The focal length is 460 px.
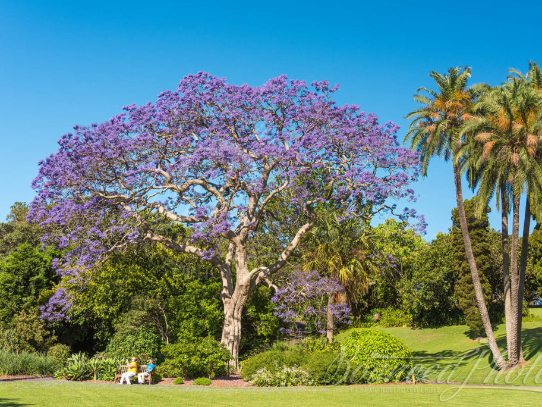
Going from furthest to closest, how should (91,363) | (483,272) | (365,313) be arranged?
(365,313)
(483,272)
(91,363)

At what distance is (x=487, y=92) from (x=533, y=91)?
108 inches

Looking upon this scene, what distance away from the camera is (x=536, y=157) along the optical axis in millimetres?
24308

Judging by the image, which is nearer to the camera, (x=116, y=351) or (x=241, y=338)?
(x=116, y=351)

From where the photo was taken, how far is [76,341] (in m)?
29.2

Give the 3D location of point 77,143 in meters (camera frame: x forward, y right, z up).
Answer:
(21.85, -9.17, 2.86)

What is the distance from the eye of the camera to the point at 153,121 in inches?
903

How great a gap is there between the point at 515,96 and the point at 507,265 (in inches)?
381

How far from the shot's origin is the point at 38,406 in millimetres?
11096

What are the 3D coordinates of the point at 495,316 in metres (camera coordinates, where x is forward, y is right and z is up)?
(34.97, 17.46, -8.74)

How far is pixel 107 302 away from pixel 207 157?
11.1 meters

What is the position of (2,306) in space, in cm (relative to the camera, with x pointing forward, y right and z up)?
(2661, -1544, -590)

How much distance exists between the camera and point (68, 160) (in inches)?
854

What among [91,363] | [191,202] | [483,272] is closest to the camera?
[91,363]

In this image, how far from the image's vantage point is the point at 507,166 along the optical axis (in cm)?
2442

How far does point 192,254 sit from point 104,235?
258 inches

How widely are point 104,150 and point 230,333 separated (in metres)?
10.7

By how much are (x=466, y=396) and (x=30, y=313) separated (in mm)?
23056

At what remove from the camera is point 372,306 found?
42.9m

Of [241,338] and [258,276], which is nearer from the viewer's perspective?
[258,276]

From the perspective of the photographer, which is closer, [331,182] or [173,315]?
[331,182]

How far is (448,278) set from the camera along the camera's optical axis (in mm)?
35091

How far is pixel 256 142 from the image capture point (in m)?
21.9
